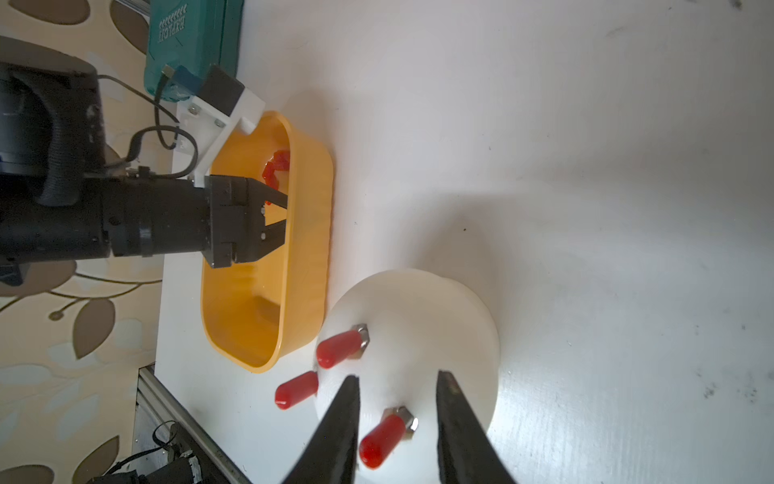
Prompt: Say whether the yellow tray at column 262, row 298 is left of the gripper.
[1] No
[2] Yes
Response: [2]

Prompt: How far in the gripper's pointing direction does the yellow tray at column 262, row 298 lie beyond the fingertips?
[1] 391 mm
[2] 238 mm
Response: [2]

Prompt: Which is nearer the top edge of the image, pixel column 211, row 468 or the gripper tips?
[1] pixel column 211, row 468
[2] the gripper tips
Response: [2]

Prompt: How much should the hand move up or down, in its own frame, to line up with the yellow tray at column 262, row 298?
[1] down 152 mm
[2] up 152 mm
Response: [1]

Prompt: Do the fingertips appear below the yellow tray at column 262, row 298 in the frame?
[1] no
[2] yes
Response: [2]

